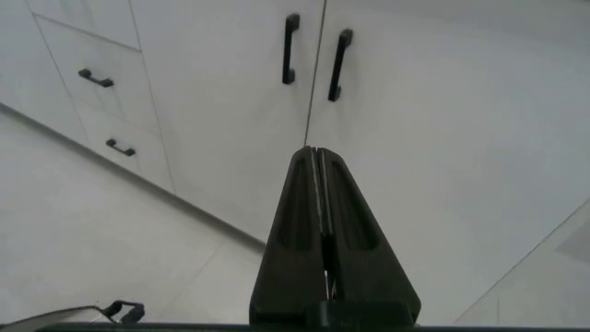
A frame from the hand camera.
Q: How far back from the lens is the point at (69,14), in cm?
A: 69.6 centimeters
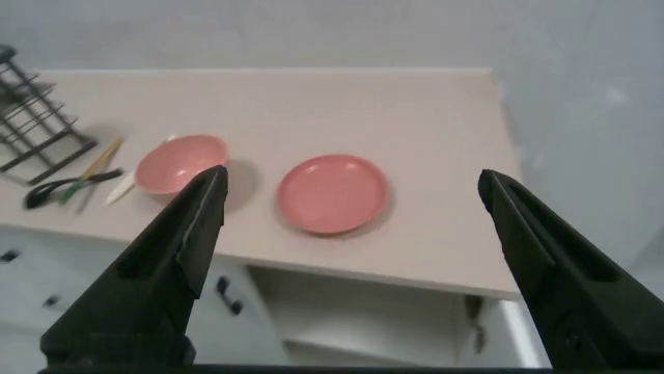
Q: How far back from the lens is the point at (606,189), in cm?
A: 100.9 centimeters
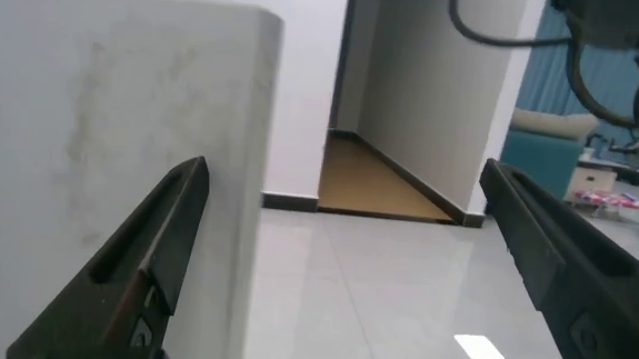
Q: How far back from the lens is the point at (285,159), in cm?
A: 178.8 centimeters
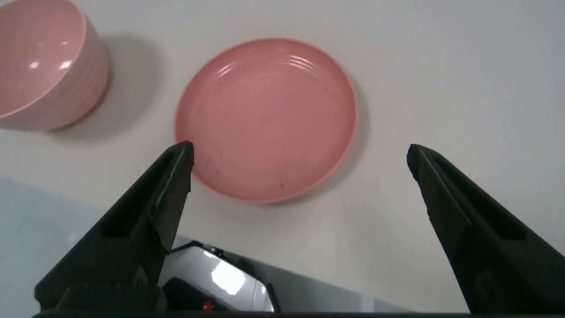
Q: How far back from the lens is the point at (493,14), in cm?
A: 33.2 centimeters
